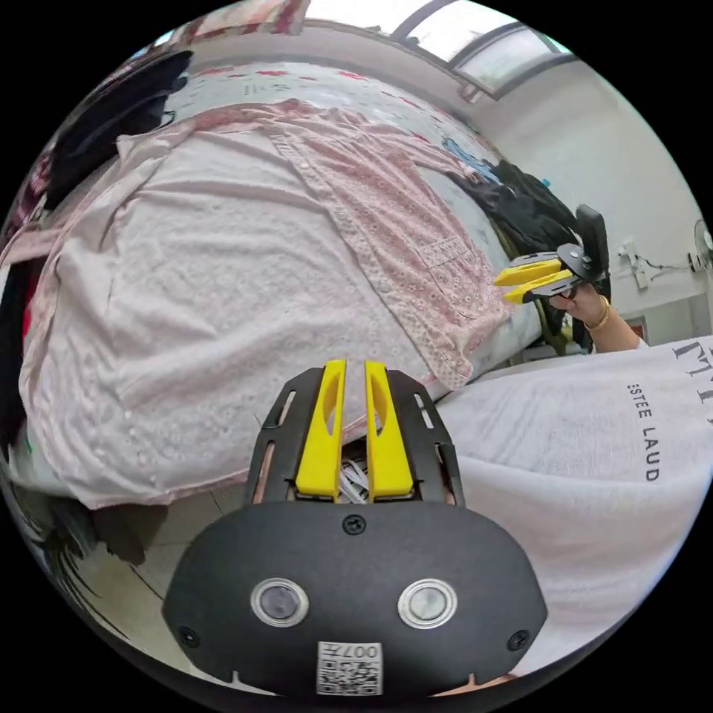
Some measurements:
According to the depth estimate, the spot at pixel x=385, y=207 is 0.356 metres from the camera.
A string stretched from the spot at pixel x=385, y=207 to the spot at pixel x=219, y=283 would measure 0.341 metres.
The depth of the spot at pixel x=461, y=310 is 0.380 metres.
